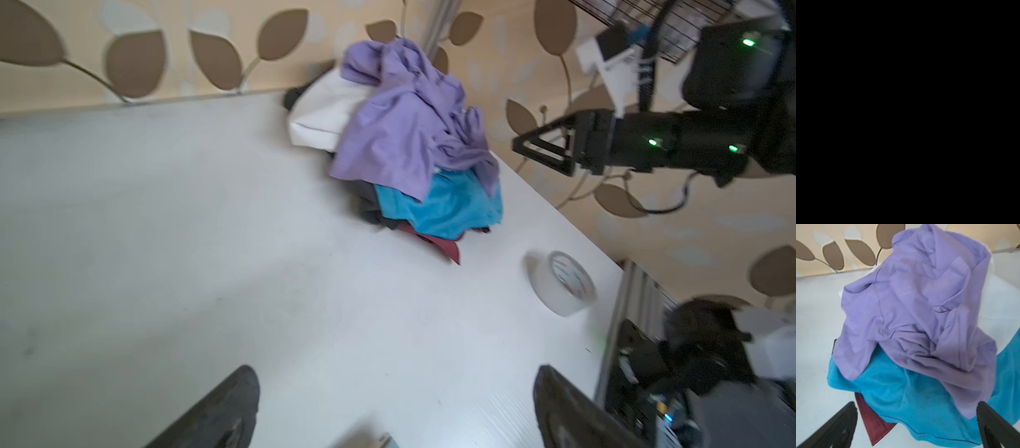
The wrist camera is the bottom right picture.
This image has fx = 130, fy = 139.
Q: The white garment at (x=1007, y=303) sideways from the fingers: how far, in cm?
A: 17.5 centimetres to the right to line up with the white garment at (x=1007, y=303).
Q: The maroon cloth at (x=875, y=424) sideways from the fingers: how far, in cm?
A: 7.2 centimetres to the left to line up with the maroon cloth at (x=875, y=424).
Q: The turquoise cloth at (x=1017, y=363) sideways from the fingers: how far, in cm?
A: 19.1 centimetres to the right to line up with the turquoise cloth at (x=1017, y=363).
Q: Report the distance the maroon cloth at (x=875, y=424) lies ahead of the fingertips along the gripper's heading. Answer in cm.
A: Something like 8.1 centimetres.
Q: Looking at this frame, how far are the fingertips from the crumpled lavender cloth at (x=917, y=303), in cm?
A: It measures 12.6 centimetres.
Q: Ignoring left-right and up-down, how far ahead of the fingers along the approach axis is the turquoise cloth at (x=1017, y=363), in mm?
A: The turquoise cloth at (x=1017, y=363): 129 millimetres.
